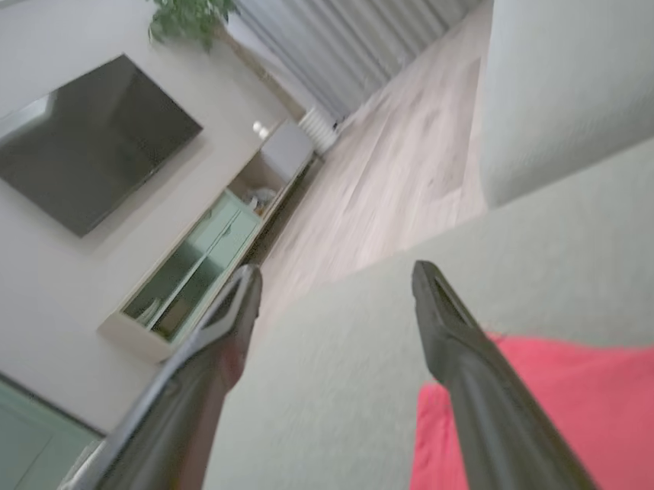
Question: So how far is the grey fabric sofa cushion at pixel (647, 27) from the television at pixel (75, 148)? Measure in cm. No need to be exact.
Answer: 251 cm

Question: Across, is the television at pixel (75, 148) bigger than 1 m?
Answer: no

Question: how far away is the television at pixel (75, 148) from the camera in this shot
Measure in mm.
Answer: 2108 mm

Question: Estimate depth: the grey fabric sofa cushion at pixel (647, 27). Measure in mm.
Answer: 374 mm

